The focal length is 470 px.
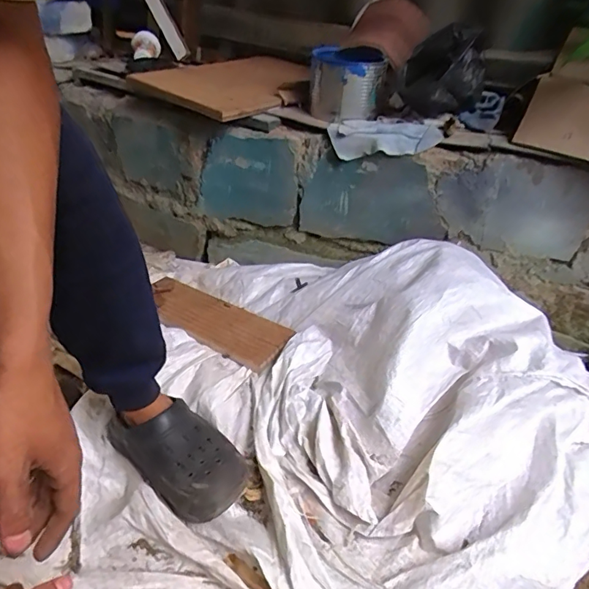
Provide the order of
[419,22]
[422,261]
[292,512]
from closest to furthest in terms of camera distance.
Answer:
1. [292,512]
2. [422,261]
3. [419,22]

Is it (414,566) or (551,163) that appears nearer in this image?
(414,566)

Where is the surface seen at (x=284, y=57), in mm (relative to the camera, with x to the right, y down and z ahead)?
(-28, -645, 1287)

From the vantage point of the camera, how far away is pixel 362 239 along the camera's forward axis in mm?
1016

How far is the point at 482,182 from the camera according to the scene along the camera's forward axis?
888 millimetres

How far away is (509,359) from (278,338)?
0.407 m

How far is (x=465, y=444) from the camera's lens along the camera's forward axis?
0.645 metres

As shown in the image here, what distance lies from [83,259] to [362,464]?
1.515ft

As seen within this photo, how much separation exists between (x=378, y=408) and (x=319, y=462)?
0.389 feet

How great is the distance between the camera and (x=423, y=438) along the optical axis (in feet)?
2.410

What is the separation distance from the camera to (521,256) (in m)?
0.939

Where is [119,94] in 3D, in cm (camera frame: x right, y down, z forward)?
(-42.5, -48.4, 114.4)

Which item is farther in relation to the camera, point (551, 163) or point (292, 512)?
point (551, 163)

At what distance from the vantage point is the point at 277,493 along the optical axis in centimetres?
64.7

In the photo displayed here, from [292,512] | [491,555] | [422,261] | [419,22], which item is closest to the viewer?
[491,555]

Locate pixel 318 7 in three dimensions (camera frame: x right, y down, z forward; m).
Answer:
(0.060, -0.713, 1.172)

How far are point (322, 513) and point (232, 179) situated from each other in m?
0.694

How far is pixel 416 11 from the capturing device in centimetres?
101.9

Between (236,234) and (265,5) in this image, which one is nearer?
(236,234)

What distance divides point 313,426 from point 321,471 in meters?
0.071

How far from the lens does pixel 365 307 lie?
0.872m

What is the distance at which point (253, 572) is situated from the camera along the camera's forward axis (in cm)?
59.4

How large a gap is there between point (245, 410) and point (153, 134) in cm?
66.5
